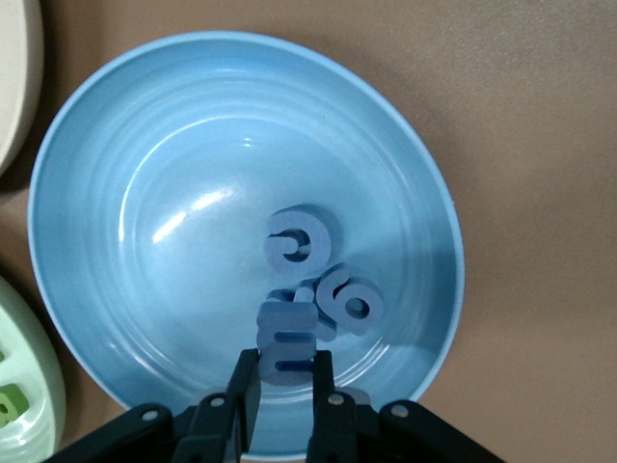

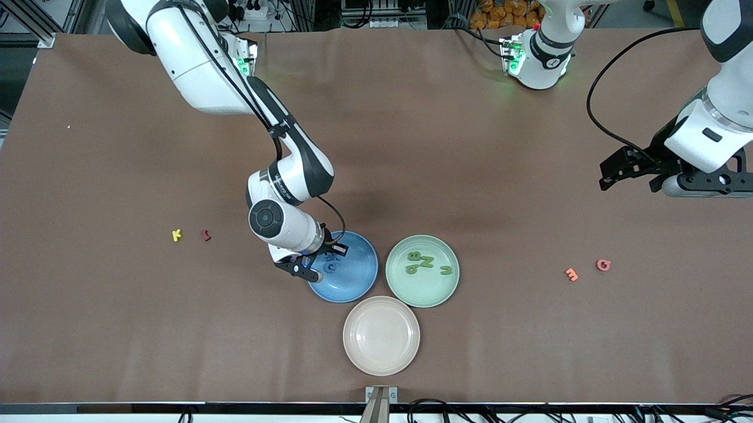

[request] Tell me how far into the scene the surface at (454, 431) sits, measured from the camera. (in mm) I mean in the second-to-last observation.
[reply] 100 millimeters
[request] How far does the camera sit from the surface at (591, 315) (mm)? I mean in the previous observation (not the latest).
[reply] 164 millimeters
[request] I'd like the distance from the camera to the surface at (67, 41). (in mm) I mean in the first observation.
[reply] 174 millimeters
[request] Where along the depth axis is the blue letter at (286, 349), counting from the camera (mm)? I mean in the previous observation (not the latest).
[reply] 146 millimeters
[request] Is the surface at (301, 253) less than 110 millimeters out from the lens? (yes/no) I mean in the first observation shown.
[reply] no
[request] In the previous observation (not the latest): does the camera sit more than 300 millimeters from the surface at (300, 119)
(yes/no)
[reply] no
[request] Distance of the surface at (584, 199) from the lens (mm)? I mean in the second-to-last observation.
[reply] 152 millimeters
